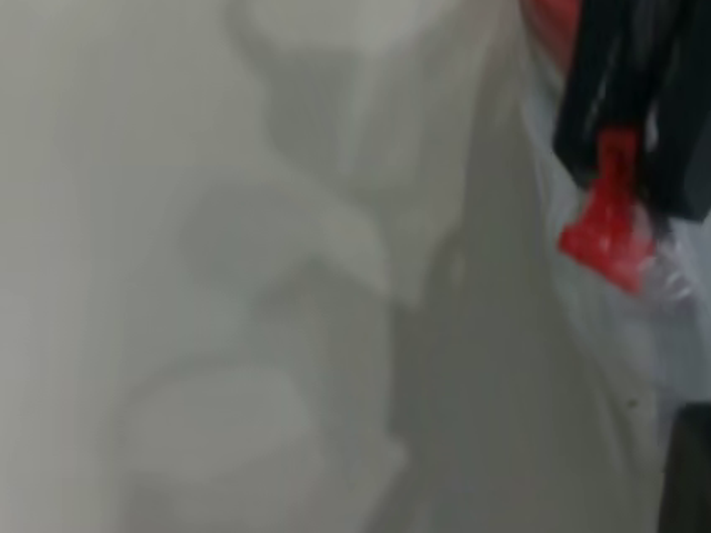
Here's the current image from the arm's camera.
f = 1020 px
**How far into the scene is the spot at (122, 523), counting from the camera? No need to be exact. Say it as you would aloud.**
Two hundred thirteen millimetres

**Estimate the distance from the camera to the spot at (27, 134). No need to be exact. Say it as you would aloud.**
Two hundred fifty-six millimetres

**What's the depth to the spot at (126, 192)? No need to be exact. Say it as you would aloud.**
Two hundred fifty millimetres

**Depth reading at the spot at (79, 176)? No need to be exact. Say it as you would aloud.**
Two hundred fifty-one millimetres

